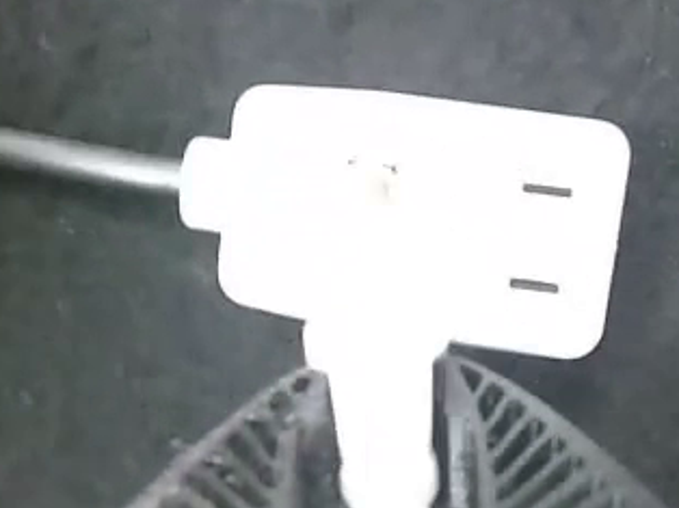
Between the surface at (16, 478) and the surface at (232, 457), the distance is 5.6 centimetres.
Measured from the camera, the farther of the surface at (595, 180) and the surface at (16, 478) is the surface at (16, 478).
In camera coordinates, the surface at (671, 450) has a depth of 13.5 centimetres.
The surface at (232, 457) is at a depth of 10.7 centimetres.
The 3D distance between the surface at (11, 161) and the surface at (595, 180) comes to 8.2 centimetres.
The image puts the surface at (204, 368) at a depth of 14.4 centimetres.
